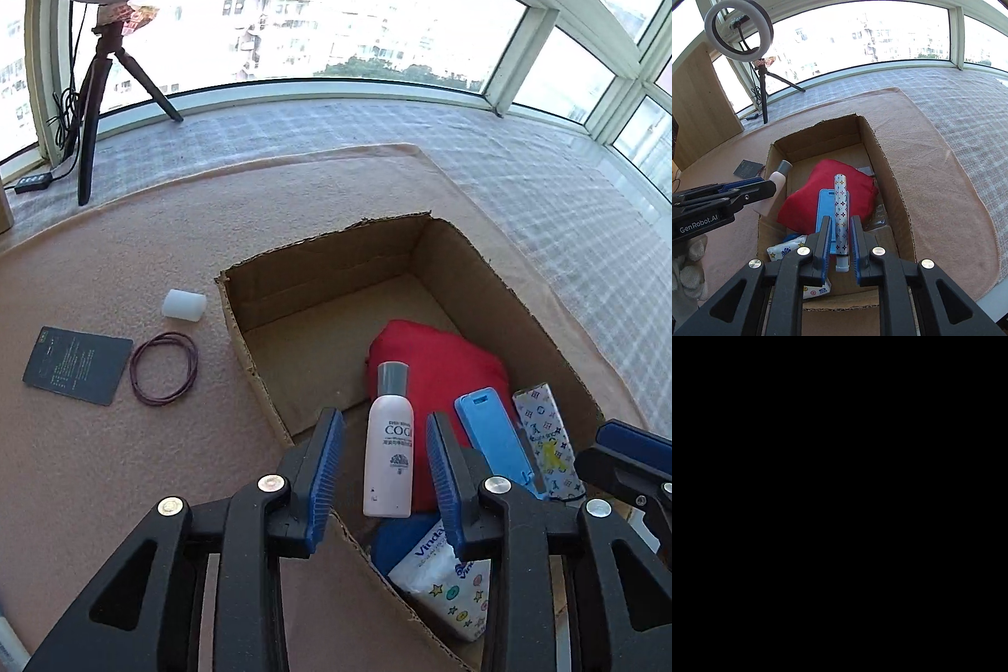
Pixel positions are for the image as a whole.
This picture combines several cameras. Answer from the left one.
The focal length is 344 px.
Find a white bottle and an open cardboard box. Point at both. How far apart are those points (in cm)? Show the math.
White bottle: at (390, 450), depth ≈ 11.4 cm
Open cardboard box: at (473, 260), depth ≈ 23.9 cm
Offset in the image plane ≈ 11.0 cm
Depth offset = 23.9 − 11.4 = 12.5 cm
Straight-line distance = √(offset in the image plane² + depth offset²) = √(11.0² + 12.5²) = 16.7 cm
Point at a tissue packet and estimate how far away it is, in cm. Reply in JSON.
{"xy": [450, 584], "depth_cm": 12.5}
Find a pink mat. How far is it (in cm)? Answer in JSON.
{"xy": [105, 260], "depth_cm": 21.4}
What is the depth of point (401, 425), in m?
0.119
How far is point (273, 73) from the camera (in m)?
0.416
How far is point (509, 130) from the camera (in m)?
0.644
